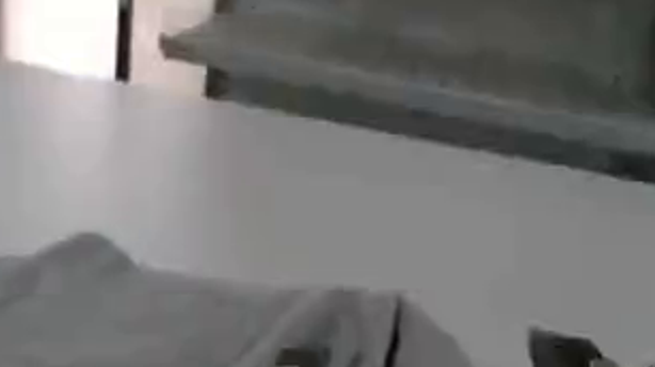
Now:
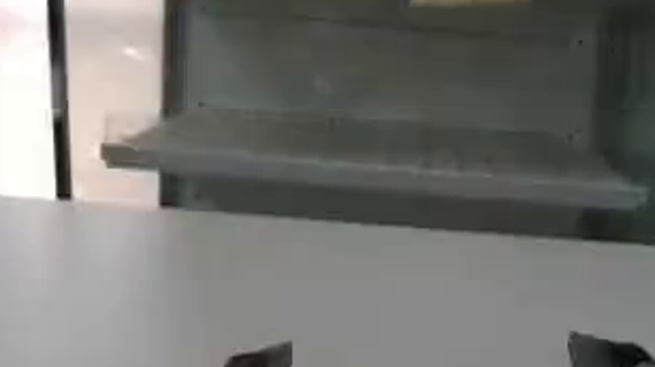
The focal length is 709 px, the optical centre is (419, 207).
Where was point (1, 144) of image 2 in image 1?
[48, 22]
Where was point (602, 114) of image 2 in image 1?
[652, 59]
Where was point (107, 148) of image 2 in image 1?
[164, 39]
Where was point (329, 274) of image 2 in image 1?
[406, 186]
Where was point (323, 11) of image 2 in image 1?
out of view
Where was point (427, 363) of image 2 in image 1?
[505, 278]
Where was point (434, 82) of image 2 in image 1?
[488, 8]
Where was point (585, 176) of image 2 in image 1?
[630, 119]
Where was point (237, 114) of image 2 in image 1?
[289, 18]
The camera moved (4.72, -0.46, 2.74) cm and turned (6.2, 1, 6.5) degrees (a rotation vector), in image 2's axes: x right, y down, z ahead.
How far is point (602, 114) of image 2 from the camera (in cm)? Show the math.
Match in image 1: (652, 59)
Lens distortion: small
Without the rotation = (652, 59) rotated by (-6.2, -1, -6.5) degrees = (621, 114)
Disparity in x = 621 − 602 = 19 px
Pixels from centre = 621 − 419 = 202 px
Depth = (focal length × move right − pixels from centre × move ahead) / disparity = (709 × 4.72 − 202 × 2.74) / 19 = (3346.48 − 553.48) / 19 = 2793 / 19 = 147.0 cm
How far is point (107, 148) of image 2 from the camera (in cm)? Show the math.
Match in image 1: (164, 39)
Lens distortion: small
Without the rotation = (164, 39) rotated by (-6.2, -1, -6.5) degrees = (142, 147)
Disparity in x = 142 − 107 = 35 px
Pixels from centre = 142 − 419 = -277 px
Depth = (focal length × move right − pixels from centre × move ahead) / disparity = (709 × 4.72 − (-277) × 2.74) / 35 = (3346.48 − (-758.98)) / 35 = 4105.46 / 35 = 117.3 cm
